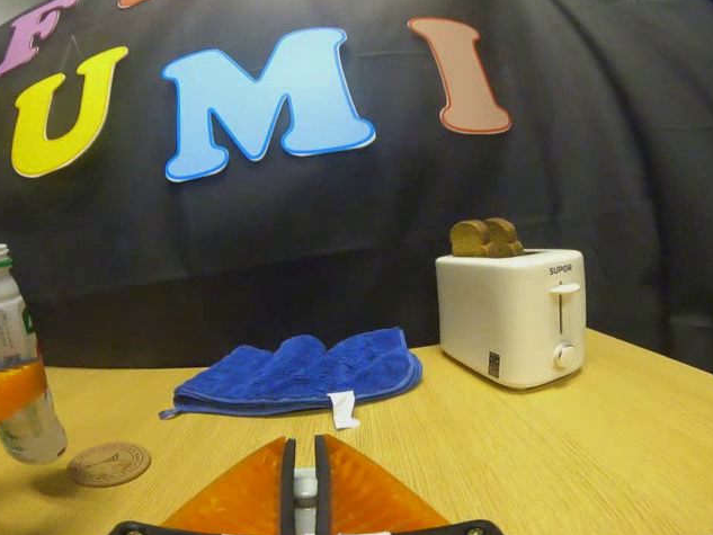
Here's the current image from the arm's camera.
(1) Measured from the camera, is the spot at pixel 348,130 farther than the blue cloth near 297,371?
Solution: yes
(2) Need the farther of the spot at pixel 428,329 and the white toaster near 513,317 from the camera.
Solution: the spot at pixel 428,329
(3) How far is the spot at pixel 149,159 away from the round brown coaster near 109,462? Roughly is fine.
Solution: ~61 cm
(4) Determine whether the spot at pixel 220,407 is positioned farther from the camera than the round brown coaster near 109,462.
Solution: yes
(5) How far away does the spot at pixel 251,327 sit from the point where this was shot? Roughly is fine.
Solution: ~61 cm
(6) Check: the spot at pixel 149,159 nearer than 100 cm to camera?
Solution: yes
